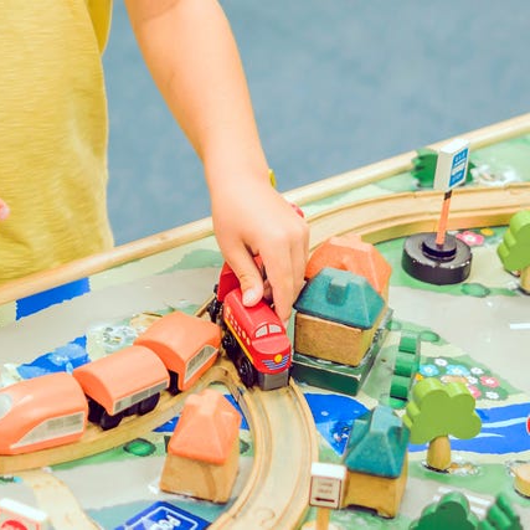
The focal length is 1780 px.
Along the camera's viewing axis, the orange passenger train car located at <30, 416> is one thousand fifty-six millimetres out.
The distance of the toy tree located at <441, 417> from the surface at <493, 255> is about two hundred forty-four millimetres.
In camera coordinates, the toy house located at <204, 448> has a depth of one thousand thirty millimetres.
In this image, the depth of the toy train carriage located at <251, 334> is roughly one thousand one hundred eleven millimetres.
